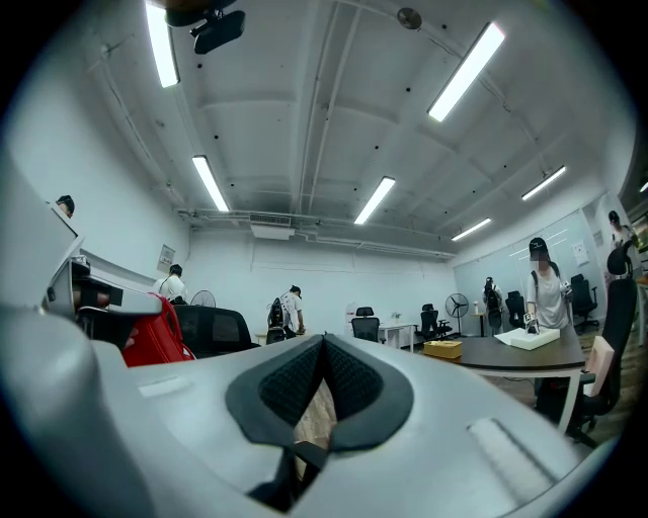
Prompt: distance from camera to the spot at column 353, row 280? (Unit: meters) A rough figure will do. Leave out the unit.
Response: 3.88

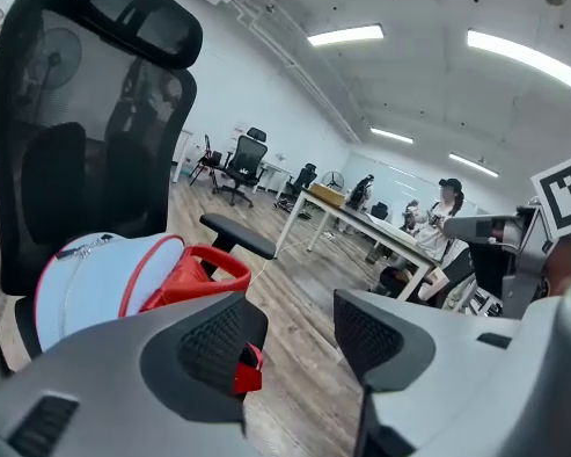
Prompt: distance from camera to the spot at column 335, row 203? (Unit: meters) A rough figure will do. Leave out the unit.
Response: 1.41

